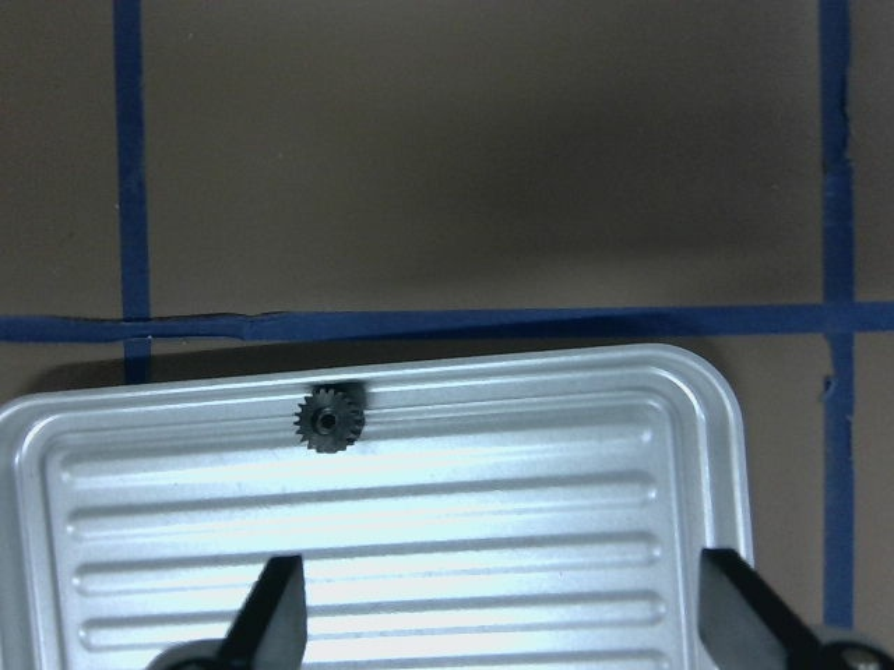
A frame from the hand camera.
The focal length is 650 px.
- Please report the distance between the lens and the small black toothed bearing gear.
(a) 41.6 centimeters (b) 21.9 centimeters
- (b)
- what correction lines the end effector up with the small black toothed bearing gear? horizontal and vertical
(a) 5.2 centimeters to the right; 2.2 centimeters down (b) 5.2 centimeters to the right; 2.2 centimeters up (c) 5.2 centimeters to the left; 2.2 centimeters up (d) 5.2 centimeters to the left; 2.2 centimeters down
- (c)
